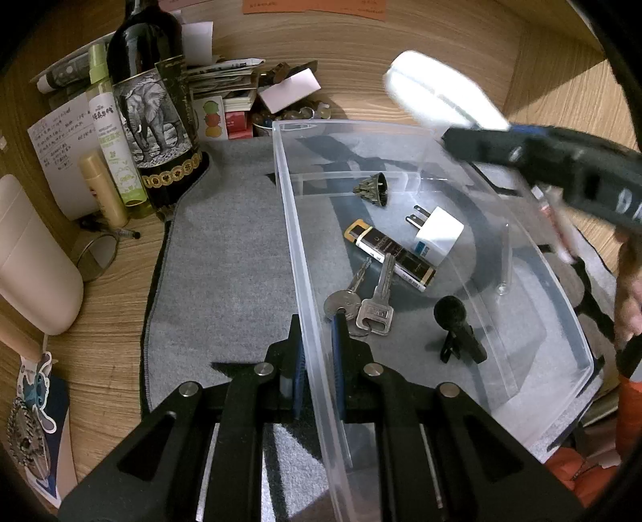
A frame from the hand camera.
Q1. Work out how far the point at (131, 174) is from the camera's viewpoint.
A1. From where the picture was taken, the point at (131, 174) is about 18.9cm away.

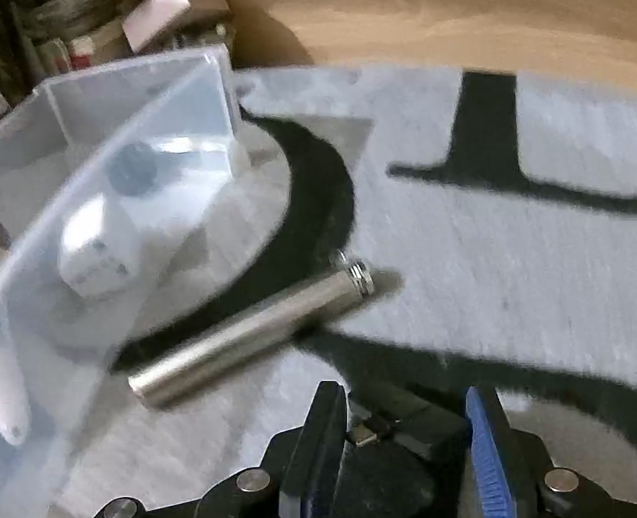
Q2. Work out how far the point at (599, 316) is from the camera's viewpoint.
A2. From where the picture was taken, the point at (599, 316) is about 15.1cm away.

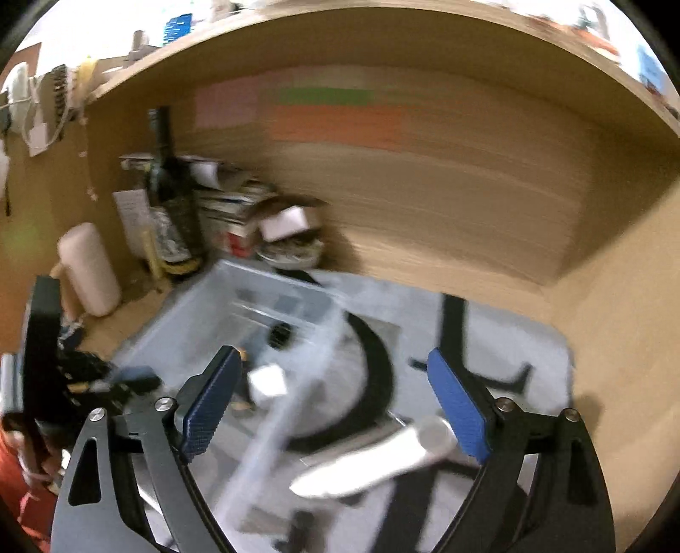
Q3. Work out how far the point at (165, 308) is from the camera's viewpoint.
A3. From where the picture was taken, the point at (165, 308) is about 33.0cm away.

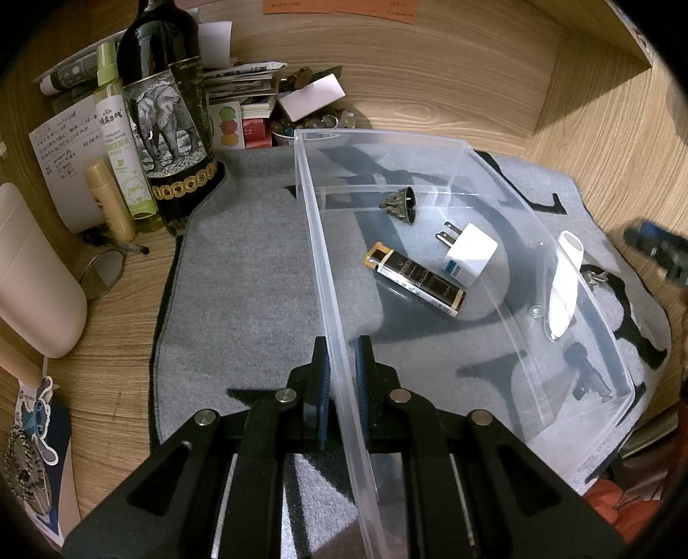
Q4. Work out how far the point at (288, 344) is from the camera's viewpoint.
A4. From where the picture was taken, the point at (288, 344) is about 15.8cm away.

